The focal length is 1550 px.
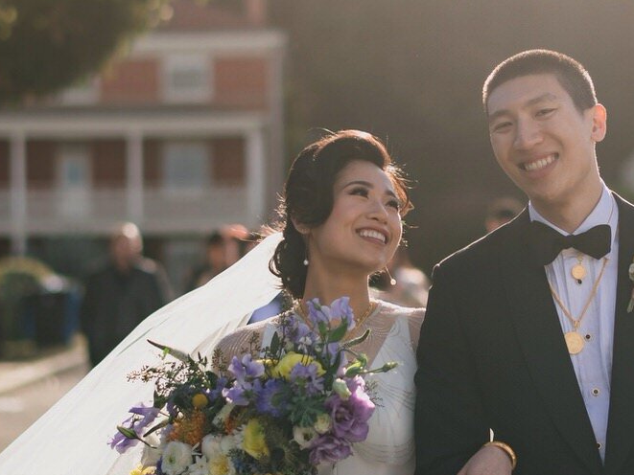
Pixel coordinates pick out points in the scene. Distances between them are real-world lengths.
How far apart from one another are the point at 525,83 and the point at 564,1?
57.8m

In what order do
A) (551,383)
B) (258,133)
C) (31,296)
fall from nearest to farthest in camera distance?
1. (551,383)
2. (31,296)
3. (258,133)

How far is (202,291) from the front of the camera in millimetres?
5247

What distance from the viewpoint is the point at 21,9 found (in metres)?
18.1

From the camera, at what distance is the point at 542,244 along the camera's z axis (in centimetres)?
389

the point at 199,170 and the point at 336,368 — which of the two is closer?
the point at 336,368

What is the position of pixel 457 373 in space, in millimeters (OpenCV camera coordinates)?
(352, 341, 3873)

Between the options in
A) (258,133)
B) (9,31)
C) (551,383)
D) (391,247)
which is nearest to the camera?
(551,383)

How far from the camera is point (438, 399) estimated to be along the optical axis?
3.85 meters

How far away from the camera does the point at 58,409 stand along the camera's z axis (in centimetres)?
513

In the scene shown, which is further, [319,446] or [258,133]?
[258,133]

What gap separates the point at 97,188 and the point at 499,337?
48482 millimetres

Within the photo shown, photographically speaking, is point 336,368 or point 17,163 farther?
point 17,163

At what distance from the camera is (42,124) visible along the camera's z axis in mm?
50747

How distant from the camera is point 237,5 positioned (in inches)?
2339

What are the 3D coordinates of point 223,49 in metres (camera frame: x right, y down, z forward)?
(-3.08, -6.28, 51.68)

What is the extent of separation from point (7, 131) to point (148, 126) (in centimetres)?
497

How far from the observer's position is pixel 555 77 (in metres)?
3.99

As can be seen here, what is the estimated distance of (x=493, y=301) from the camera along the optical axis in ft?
12.7

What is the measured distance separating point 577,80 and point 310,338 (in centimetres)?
97

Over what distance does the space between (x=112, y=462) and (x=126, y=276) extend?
8624mm

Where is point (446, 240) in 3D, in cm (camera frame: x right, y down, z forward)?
(411, 11, 4897)

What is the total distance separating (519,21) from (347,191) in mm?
54750
